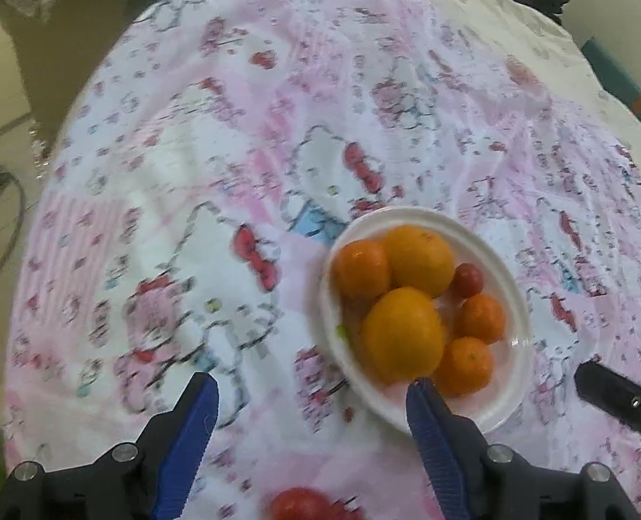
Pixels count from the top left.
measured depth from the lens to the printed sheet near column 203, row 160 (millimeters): 250
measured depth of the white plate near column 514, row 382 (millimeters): 258
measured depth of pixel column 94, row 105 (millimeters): 241
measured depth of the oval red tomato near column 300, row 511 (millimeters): 165
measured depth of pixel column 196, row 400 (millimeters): 94
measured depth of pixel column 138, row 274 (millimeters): 208
